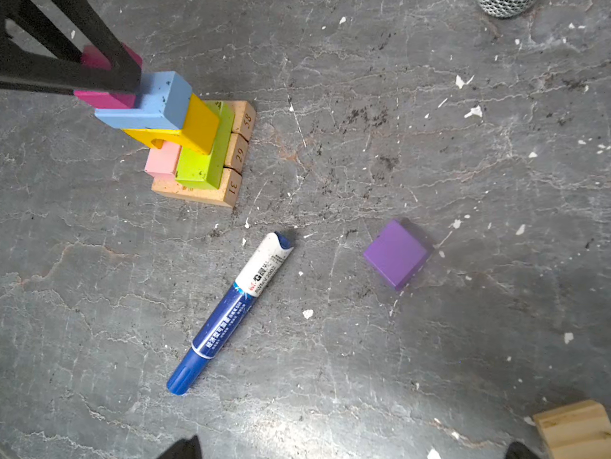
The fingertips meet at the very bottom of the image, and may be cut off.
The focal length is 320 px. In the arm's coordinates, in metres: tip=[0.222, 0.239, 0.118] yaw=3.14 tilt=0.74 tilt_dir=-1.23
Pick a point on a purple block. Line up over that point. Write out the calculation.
Purple block: at (396, 254)
Going straight down, the gripper lands at: (400, 400)
Offset right in the picture ~ 0.004 m
Offset up in the picture ~ 0.082 m
Picture right, in the arm's axes = (cos(yaw), sin(yaw)) = (cos(3.14), sin(3.14)) = (-1.000, 0.002)
Picture up, in the arm's axes = (-sin(yaw), cos(yaw)) = (-0.002, -1.000)
Move = offset right * picture right + offset up * picture up = 0.004 * (-1.000, 0.002) + 0.082 * (-0.002, -1.000) = (-0.004, -0.082) m
Target = tip + move = (0.222, 0.239) + (-0.004, -0.082) = (0.218, 0.157) m
Distance to move = sqrt((-0.004)**2 + (-0.082)**2) = 0.082 m
Lined up before the move (within 0.02 m)? 0.082 >= 0.02, so no
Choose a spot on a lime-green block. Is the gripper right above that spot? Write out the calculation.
Lime-green block: at (199, 169)
Going straight down, the gripper lands at: (400, 400)
Offset right in the picture ~ -0.135 m
Offset up in the picture ~ 0.151 m
Picture right, in the arm's axes = (cos(yaw), sin(yaw)) = (cos(3.14), sin(3.14)) = (-1.000, 0.002)
Picture up, in the arm's axes = (-sin(yaw), cos(yaw)) = (-0.002, -1.000)
Move = offset right * picture right + offset up * picture up = -0.135 * (-1.000, 0.002) + 0.151 * (-0.002, -1.000) = (0.135, -0.151) m
Target = tip + move = (0.222, 0.239) + (0.135, -0.151) = (0.357, 0.088) m
Distance to move = sqrt(0.135**2 + (-0.151)**2) = 0.203 m
Lined up (within 0.02 m)? 0.203 >= 0.02, so no
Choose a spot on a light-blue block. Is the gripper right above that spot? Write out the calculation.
Light-blue block: at (164, 93)
Going straight down, the gripper lands at: (400, 400)
Offset right in the picture ~ -0.124 m
Offset up in the picture ~ 0.172 m
Picture right, in the arm's axes = (cos(yaw), sin(yaw)) = (cos(3.14), sin(3.14)) = (-1.000, 0.002)
Picture up, in the arm's axes = (-sin(yaw), cos(yaw)) = (-0.002, -1.000)
Move = offset right * picture right + offset up * picture up = -0.124 * (-1.000, 0.002) + 0.172 * (-0.002, -1.000) = (0.124, -0.172) m
Target = tip + move = (0.222, 0.239) + (0.124, -0.172) = (0.346, 0.067) m
Distance to move = sqrt(0.124**2 + (-0.172)**2) = 0.212 m
Lined up (within 0.02 m)? 0.212 >= 0.02, so no
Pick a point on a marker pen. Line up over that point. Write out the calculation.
Marker pen: at (276, 248)
Going straight down, the gripper lands at: (400, 400)
Offset right in the picture ~ -0.077 m
Offset up in the picture ~ 0.092 m
Picture right, in the arm's axes = (cos(yaw), sin(yaw)) = (cos(3.14), sin(3.14)) = (-1.000, 0.002)
Picture up, in the arm's axes = (-sin(yaw), cos(yaw)) = (-0.002, -1.000)
Move = offset right * picture right + offset up * picture up = -0.077 * (-1.000, 0.002) + 0.092 * (-0.002, -1.000) = (0.077, -0.092) m
Target = tip + move = (0.222, 0.239) + (0.077, -0.092) = (0.299, 0.147) m
Distance to move = sqrt(0.077**2 + (-0.092)**2) = 0.120 m
Lined up before the move (within 0.02 m)? 0.120 >= 0.02, so no
